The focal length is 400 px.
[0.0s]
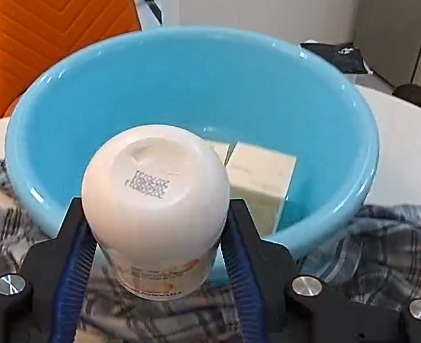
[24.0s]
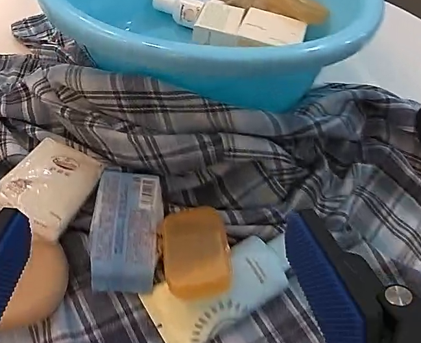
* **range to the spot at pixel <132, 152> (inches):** 10.8
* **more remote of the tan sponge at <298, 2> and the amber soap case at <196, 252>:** tan sponge
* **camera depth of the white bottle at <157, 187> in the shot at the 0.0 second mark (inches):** 3.7
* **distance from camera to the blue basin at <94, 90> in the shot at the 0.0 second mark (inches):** 15.5
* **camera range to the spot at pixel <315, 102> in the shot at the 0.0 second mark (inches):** 14.9
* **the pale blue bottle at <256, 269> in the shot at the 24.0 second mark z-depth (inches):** 10.1
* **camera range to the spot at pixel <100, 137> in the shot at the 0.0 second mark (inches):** 16.3
